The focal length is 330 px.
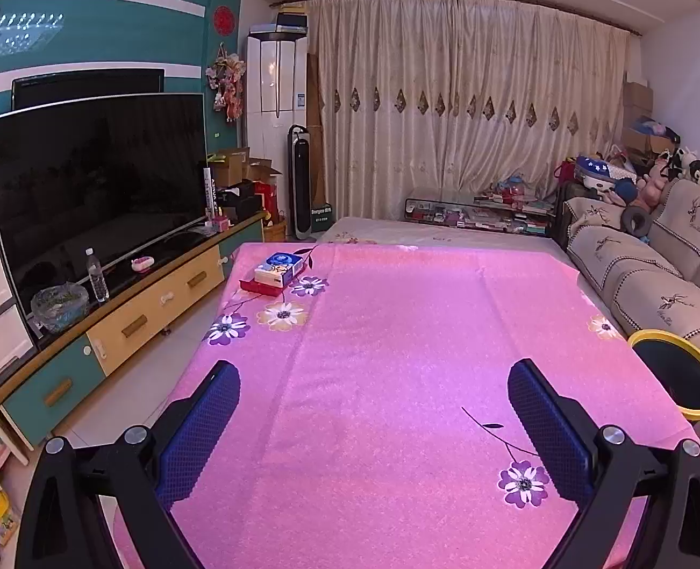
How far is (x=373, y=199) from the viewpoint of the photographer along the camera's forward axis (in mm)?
2987

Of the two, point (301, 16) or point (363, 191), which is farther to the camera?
point (363, 191)

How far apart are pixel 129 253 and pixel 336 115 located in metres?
2.107

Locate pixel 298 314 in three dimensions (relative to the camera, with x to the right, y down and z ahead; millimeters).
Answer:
(-71, 41, 451)

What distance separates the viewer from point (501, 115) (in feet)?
7.710

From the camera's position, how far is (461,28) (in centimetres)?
206.9

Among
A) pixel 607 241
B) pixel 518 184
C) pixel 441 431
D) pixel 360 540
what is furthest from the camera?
pixel 518 184

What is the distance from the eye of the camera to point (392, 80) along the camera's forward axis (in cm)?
246.3

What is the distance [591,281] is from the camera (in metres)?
1.521

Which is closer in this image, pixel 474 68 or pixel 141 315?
pixel 141 315

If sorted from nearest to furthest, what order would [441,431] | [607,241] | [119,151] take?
1. [441,431]
2. [119,151]
3. [607,241]

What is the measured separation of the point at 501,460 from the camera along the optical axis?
0.235 meters

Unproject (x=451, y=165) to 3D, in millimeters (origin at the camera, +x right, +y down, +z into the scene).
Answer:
(898, -1060, 2727)

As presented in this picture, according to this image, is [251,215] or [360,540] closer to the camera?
[360,540]

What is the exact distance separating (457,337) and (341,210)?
9.195 feet

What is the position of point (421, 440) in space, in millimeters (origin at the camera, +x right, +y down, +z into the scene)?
(62, 138, 265)

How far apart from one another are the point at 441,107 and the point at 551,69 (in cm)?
109.1

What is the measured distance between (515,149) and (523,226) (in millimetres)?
720

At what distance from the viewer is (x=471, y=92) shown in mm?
2344

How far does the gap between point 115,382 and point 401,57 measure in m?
3.056

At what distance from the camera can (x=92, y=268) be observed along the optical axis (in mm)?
1056

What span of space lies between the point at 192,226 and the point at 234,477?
6.483 feet

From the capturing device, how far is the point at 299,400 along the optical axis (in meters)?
0.311
